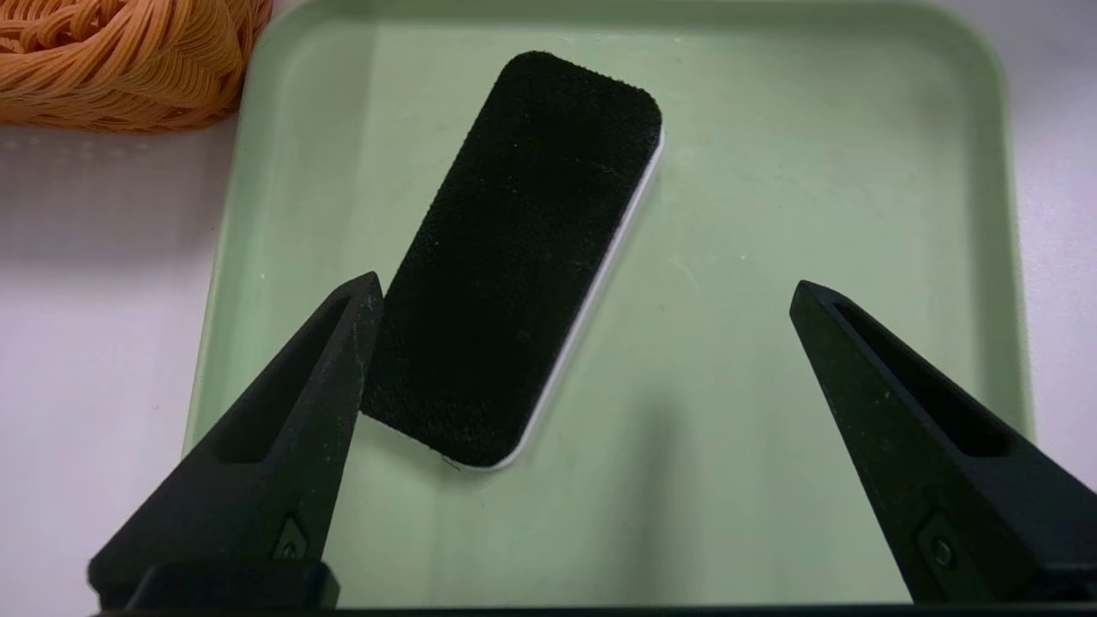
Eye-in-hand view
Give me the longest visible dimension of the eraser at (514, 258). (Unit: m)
0.127 m.
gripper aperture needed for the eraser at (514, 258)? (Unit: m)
0.058 m.
